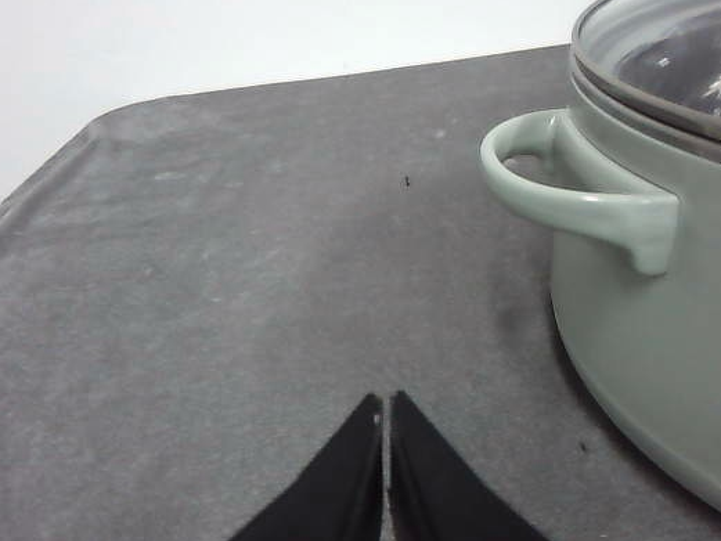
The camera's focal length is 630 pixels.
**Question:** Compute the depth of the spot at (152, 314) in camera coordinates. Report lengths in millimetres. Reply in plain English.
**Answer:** Looking through the camera, the spot at (152, 314) is about 385 mm away.

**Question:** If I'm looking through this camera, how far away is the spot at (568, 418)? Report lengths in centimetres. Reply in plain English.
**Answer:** Looking through the camera, the spot at (568, 418) is about 26.7 cm away.

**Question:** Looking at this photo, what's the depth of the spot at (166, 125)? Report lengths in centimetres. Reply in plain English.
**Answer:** The depth of the spot at (166, 125) is 68.6 cm.

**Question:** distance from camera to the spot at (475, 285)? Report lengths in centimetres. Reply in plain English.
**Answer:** The depth of the spot at (475, 285) is 35.5 cm.

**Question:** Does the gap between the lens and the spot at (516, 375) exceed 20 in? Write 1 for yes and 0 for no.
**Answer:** 0

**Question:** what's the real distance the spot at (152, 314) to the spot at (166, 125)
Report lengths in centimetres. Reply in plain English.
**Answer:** The distance from the spot at (152, 314) to the spot at (166, 125) is 36.2 cm.

